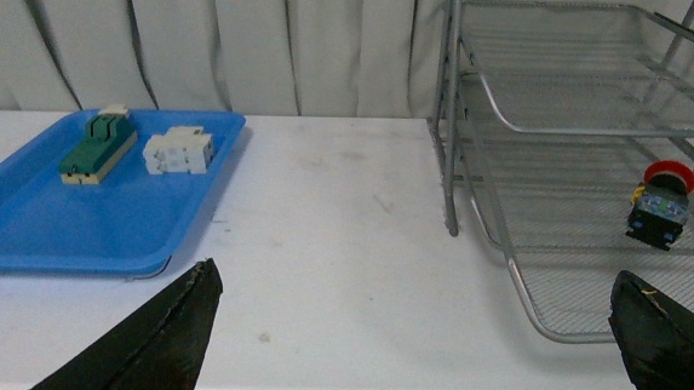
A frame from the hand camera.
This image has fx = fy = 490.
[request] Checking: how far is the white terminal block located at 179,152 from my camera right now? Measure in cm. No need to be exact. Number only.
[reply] 60
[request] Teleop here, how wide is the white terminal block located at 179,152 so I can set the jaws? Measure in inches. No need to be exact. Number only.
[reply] 3
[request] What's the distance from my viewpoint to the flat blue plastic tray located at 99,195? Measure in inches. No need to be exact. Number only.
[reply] 22
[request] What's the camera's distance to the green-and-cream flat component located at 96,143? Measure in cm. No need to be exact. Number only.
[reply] 64
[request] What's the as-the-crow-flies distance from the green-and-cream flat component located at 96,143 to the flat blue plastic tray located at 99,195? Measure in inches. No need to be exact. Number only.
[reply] 4
